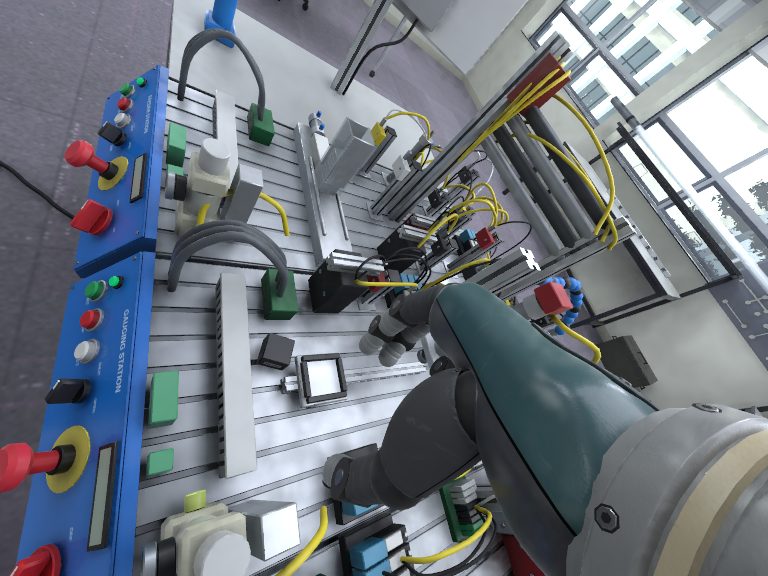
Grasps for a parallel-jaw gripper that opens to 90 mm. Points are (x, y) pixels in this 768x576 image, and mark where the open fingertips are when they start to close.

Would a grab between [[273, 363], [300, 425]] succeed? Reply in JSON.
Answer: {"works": false, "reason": "blocked"}

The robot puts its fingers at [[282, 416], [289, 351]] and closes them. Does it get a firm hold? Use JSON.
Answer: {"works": false, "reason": "blocked"}

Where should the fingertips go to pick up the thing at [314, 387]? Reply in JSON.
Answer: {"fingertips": [[312, 352], [320, 414]]}

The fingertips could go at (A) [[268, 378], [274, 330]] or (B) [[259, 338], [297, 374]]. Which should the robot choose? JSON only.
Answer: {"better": "A", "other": "blocked"}

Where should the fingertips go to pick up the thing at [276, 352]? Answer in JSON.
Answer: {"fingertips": [[271, 385], [278, 326]]}

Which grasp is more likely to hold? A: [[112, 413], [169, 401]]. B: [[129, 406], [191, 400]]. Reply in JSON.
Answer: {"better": "B", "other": "finger_hits_object"}

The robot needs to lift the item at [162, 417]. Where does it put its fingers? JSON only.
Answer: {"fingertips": [[136, 405], [186, 398]]}

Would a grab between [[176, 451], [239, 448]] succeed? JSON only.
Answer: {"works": false, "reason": "finger_hits_object"}

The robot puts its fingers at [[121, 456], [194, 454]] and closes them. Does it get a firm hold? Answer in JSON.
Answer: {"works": true}

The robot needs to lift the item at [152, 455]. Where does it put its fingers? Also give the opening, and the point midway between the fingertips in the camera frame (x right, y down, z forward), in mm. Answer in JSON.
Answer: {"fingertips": [[132, 468], [183, 458]], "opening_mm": 42, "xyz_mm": [-230, 179, 310]}

